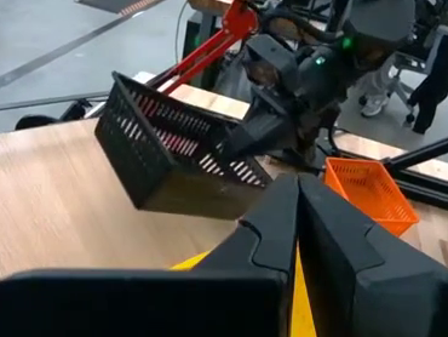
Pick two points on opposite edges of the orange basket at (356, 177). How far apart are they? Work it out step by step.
Physical size ≈ 17.9 cm
Edges: (332, 157), (417, 221)
Apparent size = √((417 - 332)² + (221 - 157)²) = 106 px
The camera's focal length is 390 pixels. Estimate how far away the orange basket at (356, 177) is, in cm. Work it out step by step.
Distance from the camera = focal length × physical size / apparent size = 390 × 17.9 / 106 = 65.9 cm
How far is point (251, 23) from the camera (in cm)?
61.7
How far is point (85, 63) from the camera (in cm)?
266.2
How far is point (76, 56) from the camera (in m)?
2.717
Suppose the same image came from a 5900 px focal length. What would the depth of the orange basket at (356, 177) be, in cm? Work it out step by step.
Distance from the camera = focal length × physical size / apparent size = 5900 × 17.9 / 106 = 996.3 cm
